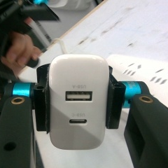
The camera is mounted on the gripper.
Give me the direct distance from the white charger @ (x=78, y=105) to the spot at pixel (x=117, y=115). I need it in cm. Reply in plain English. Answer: From the white charger @ (x=78, y=105) to the spot at pixel (x=117, y=115) it is 2.4 centimetres.
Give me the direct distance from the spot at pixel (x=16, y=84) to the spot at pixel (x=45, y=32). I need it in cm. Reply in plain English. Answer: From the spot at pixel (x=16, y=84) to the spot at pixel (x=45, y=32) it is 190.3 centimetres.
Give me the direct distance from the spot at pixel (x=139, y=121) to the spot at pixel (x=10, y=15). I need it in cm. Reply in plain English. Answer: From the spot at pixel (x=139, y=121) to the spot at pixel (x=10, y=15) it is 17.8 centimetres.
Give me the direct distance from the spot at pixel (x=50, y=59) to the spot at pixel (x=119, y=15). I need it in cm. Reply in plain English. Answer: From the spot at pixel (x=50, y=59) to the spot at pixel (x=119, y=15) it is 24.3 centimetres.
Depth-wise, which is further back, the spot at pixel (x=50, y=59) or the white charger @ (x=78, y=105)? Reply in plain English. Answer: In terms of distance to the camera, between the spot at pixel (x=50, y=59) and the white charger @ (x=78, y=105) the larger belongs to the spot at pixel (x=50, y=59).
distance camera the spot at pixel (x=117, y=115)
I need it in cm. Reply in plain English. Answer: The distance from the camera to the spot at pixel (x=117, y=115) is 9.5 centimetres.
